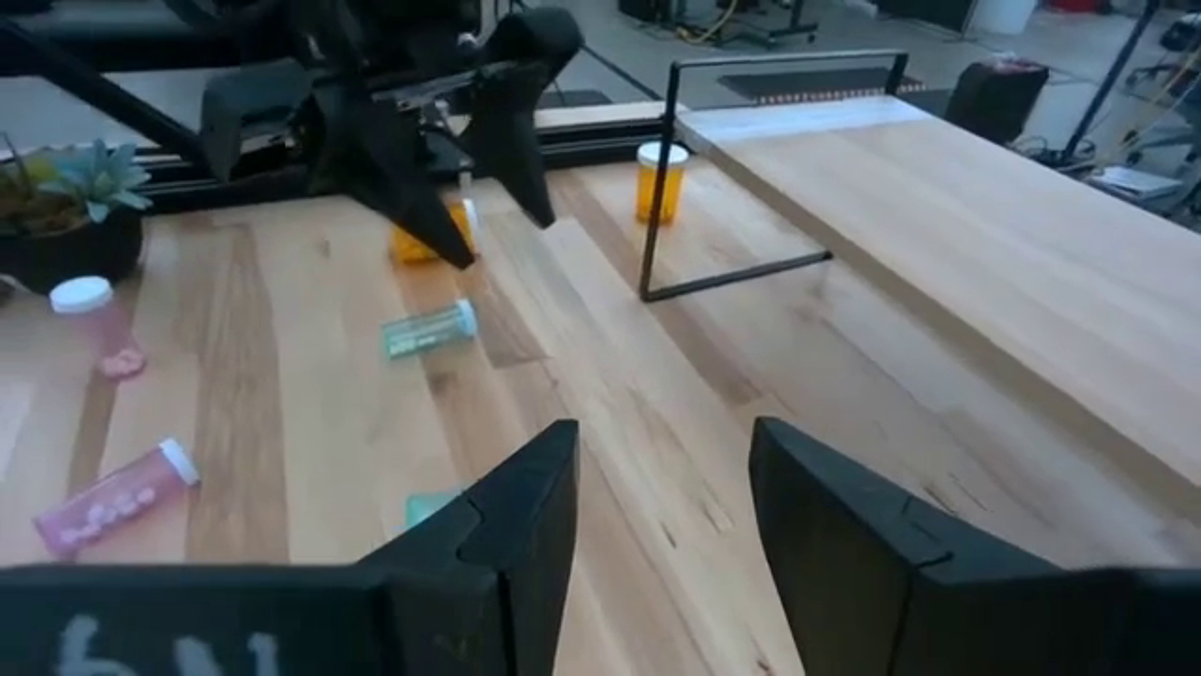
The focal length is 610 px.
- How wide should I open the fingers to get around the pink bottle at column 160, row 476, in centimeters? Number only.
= 2.5
